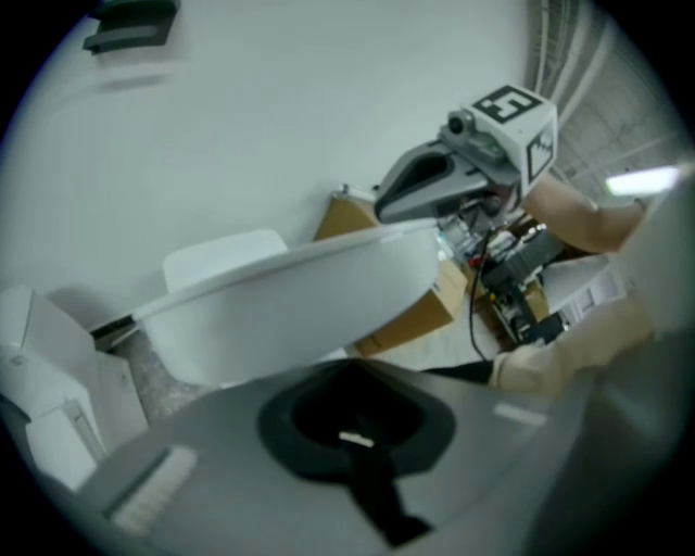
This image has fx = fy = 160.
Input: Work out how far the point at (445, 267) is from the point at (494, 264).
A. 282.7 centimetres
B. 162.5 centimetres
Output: A
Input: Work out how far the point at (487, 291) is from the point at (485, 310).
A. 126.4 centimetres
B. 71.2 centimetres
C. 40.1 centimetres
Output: C
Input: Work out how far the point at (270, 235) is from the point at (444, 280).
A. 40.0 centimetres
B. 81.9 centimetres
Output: B
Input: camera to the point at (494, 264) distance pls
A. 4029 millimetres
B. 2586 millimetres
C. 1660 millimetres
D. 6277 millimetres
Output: B
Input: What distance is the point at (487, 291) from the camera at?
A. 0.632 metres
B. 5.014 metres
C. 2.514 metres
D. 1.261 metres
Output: C
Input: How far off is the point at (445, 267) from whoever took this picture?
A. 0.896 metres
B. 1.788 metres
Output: A
